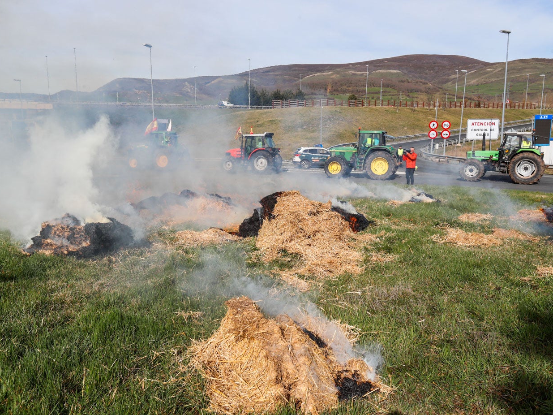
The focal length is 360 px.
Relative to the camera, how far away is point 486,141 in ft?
127

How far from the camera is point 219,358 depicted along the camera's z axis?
300 centimetres

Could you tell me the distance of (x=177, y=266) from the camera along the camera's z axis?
18.5ft

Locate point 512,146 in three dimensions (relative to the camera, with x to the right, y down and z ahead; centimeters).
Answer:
(1131, -294, 1726)

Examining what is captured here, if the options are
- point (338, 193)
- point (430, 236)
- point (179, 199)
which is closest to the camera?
point (430, 236)

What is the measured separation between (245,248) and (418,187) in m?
10.9

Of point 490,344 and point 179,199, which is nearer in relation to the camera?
point 490,344

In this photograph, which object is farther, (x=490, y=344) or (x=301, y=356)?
(x=490, y=344)

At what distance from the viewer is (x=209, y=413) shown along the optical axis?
2641 mm

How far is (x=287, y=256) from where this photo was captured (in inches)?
250

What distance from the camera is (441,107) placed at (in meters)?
69.6

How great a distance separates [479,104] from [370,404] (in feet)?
266

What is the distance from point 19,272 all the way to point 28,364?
2.57m

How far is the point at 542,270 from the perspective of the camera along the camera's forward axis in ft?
17.4

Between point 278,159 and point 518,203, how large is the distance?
1282cm

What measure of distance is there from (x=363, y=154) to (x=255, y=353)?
16.9 meters

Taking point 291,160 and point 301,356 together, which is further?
point 291,160

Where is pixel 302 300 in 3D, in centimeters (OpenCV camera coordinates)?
(32, 115, 444)

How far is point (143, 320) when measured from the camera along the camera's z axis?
3764mm

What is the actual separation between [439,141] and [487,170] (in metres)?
29.0

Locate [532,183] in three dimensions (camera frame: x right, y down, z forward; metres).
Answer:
(11.82, -1.09, 16.62)

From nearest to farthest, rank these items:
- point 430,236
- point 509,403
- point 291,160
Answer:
1. point 509,403
2. point 430,236
3. point 291,160

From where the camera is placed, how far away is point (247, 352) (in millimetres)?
2926
